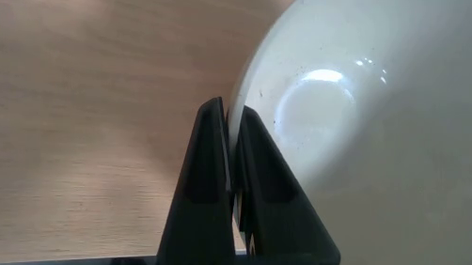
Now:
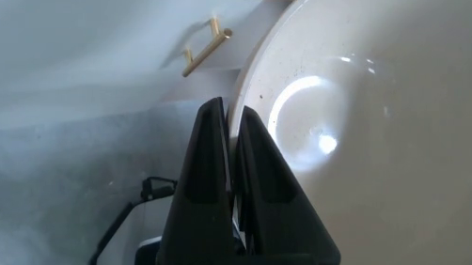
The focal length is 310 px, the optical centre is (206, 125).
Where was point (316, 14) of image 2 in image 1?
moved
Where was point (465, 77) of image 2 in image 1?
out of view
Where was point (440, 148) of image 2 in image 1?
out of view
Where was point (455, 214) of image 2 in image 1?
out of view
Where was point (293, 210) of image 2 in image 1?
on the gripper
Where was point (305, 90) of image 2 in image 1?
moved
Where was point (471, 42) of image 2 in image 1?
out of view
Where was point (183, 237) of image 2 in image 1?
on the gripper
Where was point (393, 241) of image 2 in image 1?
out of view
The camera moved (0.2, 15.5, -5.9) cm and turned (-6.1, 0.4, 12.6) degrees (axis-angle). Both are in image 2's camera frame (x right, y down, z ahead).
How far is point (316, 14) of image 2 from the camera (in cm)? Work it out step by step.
Match in image 1: it moved, so can't triangulate
Estimated depth ~ 13.8 cm
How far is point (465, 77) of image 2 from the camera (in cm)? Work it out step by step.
Match in image 1: out of view, so can't triangulate
Estimated depth ~ 15.5 cm
